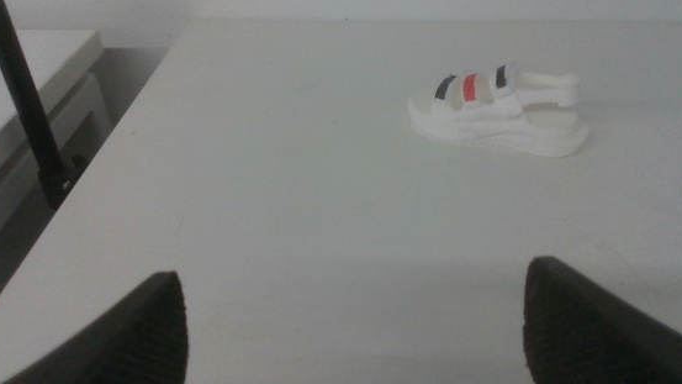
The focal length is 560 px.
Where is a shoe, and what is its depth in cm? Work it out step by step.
Pixel: (498, 112)
Endpoints: (434, 95), (579, 117)
Apparent span = sqrt((579 - 434)^2 + (117 - 95)^2) = 147 px
True span: about 10.7 cm
Depth = focal length * true span / apparent span = 560 * 10.7 / 147 = 40.8 cm
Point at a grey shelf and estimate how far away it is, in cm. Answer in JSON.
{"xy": [9, 125], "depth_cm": 44.0}
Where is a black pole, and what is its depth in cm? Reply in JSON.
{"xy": [15, 75], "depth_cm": 41.4}
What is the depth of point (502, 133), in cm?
42.1
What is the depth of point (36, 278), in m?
0.319
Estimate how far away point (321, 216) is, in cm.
35.8
